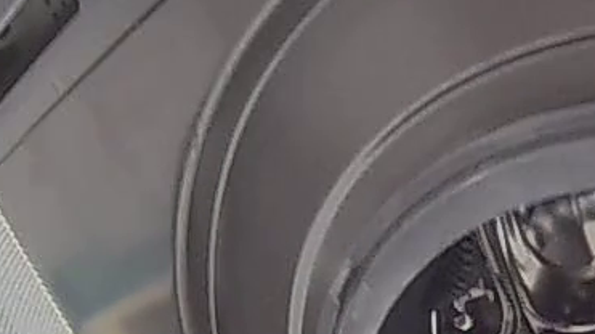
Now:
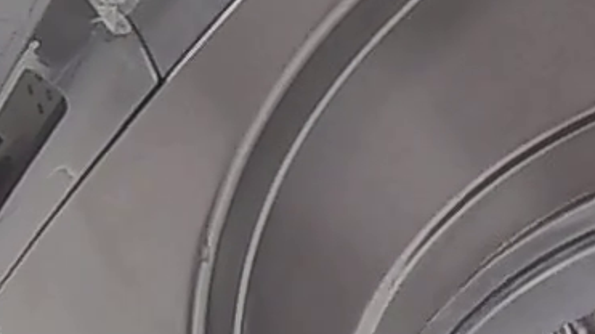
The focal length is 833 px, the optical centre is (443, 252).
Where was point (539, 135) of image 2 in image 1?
[475, 67]
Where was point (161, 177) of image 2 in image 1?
[160, 74]
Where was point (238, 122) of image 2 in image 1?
[230, 35]
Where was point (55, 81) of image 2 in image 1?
out of view
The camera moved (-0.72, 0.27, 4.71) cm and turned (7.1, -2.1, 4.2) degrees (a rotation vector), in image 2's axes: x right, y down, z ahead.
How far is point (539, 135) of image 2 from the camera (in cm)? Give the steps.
In image 1: (475, 67)
Lens distortion: small
With the camera's turn undone = (475, 67) rotated by (-7.1, 2.1, -4.2) degrees = (495, 170)
Disparity in x = 495 - 539 = -44 px
Pixels from centre = 495 - 443 = 52 px
Depth = (focal length * move right - pixels from centre * move ahead) / disparity = (833 * (-0.72) - 52 * 4.71) / (-44) = (-599.76 - 244.92) / (-44) = -844.68 / (-44) = 19.2 cm
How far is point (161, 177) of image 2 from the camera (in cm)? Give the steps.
In image 1: (160, 74)
Lens distortion: too large to triangulate
Estimated depth ~ 24.5 cm
